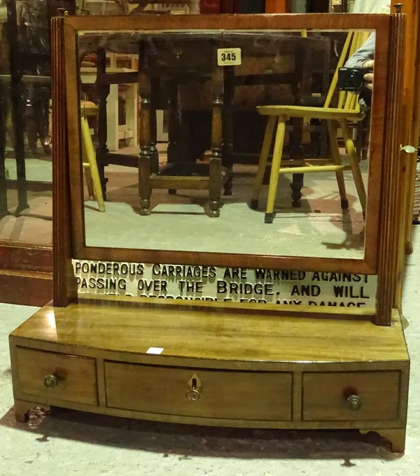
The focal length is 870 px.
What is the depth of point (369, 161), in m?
1.13
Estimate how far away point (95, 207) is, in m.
1.26
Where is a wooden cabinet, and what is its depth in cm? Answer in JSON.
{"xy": [214, 368], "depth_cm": 108.1}
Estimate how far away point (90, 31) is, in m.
1.16
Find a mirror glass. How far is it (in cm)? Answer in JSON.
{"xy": [226, 141], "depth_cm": 132.0}
